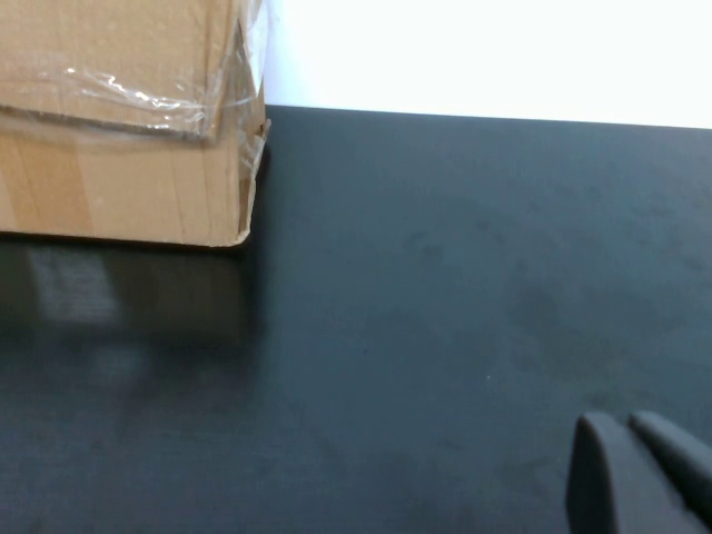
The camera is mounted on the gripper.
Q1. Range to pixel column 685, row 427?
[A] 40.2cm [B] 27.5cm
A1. [A] 40.2cm

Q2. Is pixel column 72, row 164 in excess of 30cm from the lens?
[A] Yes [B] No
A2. [A] Yes

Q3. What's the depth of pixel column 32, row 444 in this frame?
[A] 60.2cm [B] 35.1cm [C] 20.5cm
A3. [B] 35.1cm

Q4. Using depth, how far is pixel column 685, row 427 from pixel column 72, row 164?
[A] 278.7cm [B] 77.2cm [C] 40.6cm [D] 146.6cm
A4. [C] 40.6cm

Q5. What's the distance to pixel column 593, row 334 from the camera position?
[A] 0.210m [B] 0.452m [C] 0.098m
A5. [B] 0.452m

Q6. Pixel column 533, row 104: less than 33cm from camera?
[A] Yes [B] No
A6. [B] No

